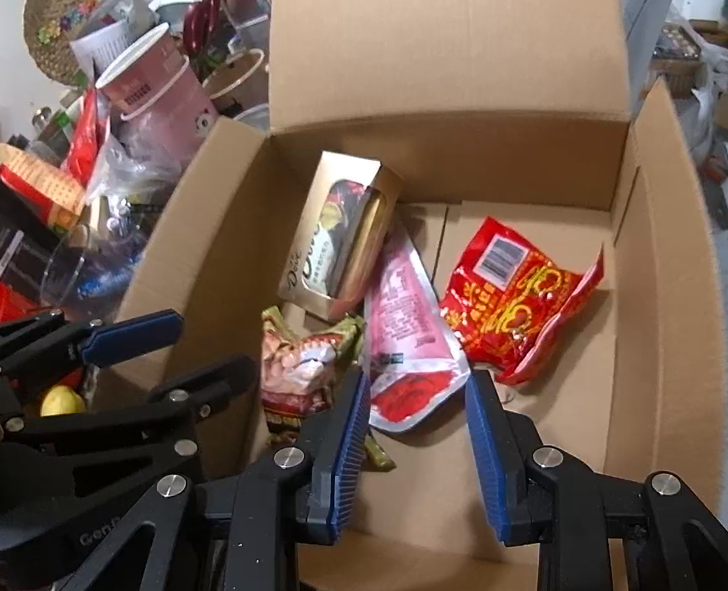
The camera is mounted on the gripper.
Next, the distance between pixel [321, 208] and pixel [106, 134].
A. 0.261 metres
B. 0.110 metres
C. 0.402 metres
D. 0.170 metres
A. 0.261 metres
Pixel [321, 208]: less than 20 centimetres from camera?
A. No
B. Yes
A. No
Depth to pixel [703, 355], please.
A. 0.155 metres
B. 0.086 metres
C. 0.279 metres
B. 0.086 metres
